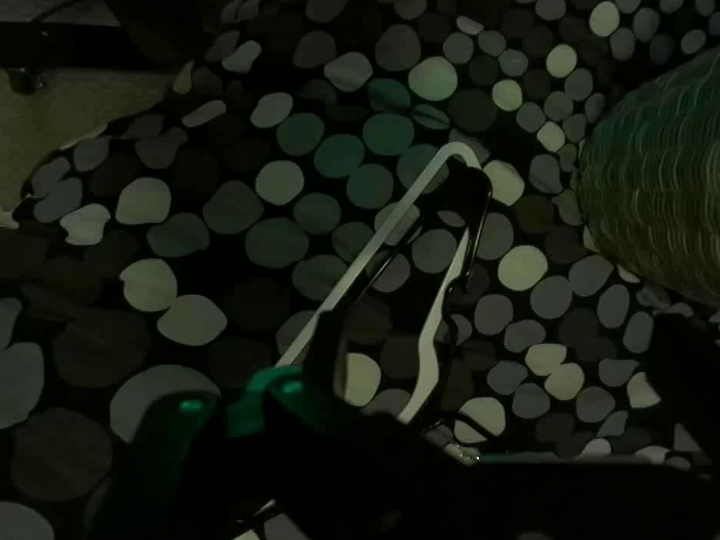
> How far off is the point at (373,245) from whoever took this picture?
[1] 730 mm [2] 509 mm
2
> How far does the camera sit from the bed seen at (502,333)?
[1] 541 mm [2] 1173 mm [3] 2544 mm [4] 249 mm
1
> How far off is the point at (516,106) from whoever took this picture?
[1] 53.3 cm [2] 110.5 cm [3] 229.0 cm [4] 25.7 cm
1
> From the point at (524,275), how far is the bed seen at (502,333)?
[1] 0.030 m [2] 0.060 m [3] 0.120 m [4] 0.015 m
2
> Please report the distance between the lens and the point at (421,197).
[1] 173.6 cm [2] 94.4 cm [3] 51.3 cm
3
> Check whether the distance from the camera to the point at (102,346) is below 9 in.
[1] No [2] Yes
1
